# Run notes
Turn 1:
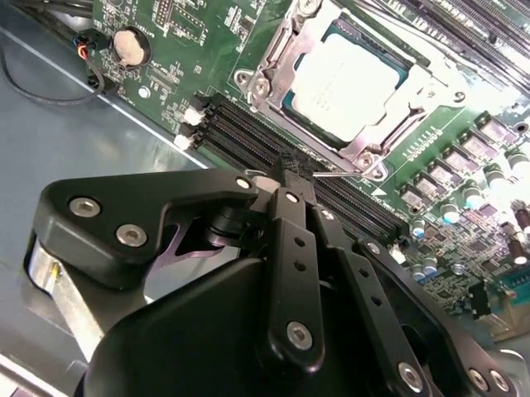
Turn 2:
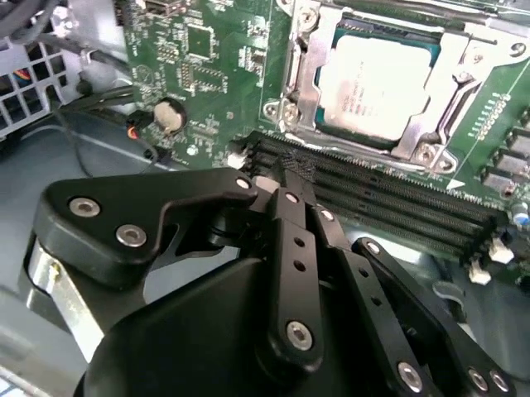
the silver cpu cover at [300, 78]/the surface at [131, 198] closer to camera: the surface at [131, 198]
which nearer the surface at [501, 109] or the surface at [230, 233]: the surface at [230, 233]
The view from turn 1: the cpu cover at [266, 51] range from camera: 0.16 meters
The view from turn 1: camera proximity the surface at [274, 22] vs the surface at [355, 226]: the surface at [274, 22]
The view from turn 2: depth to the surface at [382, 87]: 0.14 meters
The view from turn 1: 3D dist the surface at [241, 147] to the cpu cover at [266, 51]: 0.06 meters
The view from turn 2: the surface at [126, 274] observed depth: 0.07 meters
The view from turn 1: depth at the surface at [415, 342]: 0.09 meters
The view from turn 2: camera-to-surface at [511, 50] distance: 0.12 meters
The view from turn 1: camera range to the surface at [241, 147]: 0.21 meters
